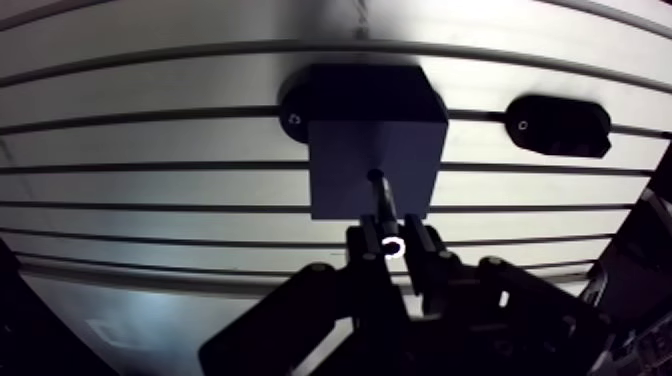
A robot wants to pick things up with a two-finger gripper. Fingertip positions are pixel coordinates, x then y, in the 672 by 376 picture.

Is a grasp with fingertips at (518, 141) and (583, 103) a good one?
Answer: No

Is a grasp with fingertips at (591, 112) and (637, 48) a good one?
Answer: No

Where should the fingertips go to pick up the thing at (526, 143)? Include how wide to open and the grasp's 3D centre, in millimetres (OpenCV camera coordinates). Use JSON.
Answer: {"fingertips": [[529, 158], [540, 95]], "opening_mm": 59, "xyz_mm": [165, -49, 261]}

